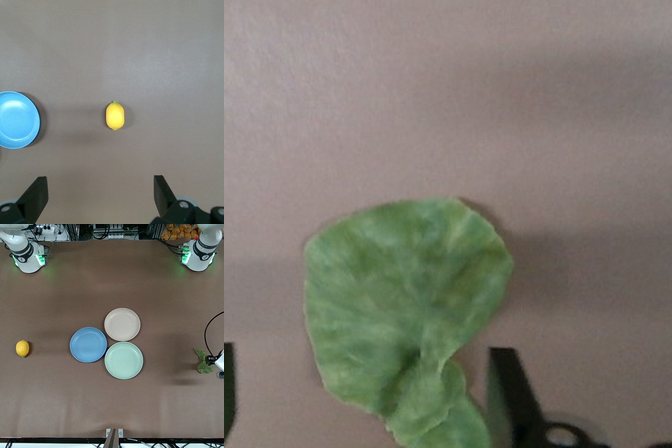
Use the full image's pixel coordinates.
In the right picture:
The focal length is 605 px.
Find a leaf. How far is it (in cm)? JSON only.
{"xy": [403, 318], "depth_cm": 26.3}
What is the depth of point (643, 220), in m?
0.26
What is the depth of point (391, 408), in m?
0.27
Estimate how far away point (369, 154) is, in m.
0.26
